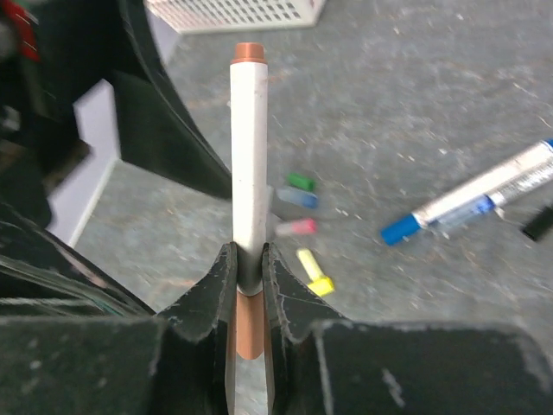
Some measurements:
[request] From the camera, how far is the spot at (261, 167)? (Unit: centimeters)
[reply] 13.6 centimetres.
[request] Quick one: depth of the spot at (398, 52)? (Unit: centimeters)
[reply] 39.2 centimetres.
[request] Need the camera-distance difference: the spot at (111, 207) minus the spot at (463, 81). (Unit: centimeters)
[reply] 19.8 centimetres.
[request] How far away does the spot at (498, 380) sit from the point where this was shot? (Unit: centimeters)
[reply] 3.2 centimetres.
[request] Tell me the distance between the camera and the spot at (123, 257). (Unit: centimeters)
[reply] 49.5 centimetres.
